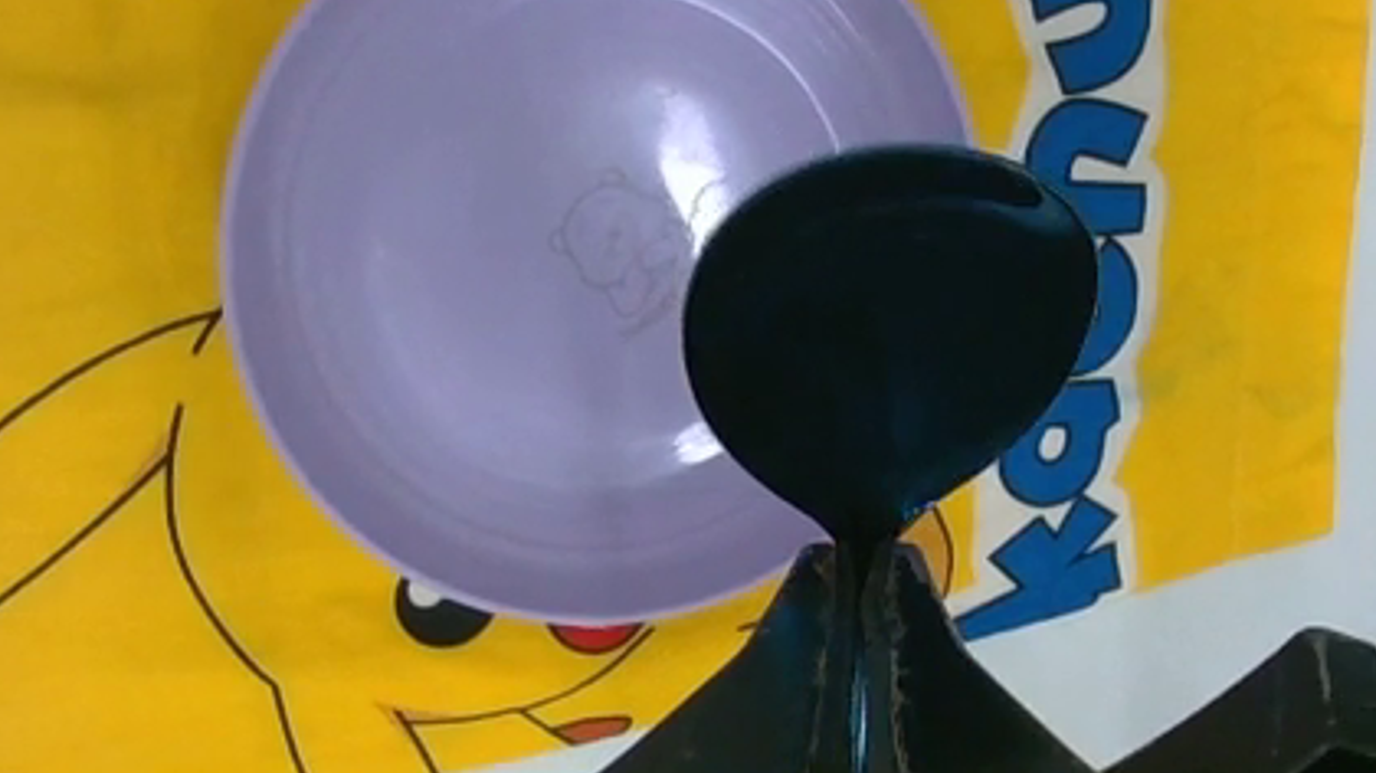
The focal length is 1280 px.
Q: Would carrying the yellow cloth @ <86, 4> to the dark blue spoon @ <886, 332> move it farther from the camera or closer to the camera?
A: closer
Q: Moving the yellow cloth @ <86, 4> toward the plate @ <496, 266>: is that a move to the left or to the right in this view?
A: right
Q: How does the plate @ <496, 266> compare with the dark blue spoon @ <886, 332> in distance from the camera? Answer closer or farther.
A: farther
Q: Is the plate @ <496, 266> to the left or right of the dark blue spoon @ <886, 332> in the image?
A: left
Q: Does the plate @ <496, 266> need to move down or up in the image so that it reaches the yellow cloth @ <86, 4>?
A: up
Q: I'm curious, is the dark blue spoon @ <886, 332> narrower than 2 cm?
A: no
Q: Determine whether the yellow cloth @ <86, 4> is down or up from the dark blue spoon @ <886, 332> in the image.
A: up
